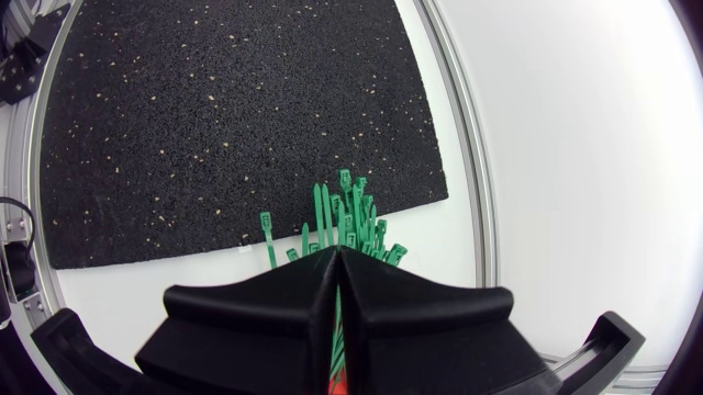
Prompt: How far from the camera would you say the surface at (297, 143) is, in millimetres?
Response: 279 mm or so.

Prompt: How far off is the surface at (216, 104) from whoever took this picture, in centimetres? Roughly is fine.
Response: About 24 cm from the camera.

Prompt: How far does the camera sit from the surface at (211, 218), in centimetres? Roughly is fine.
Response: Maybe 23 cm.

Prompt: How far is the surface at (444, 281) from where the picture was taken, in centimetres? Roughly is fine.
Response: Around 38 cm.

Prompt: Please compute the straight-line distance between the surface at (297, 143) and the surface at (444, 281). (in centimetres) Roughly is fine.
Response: Looks like 32 cm.

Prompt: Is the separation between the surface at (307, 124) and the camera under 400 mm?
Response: yes

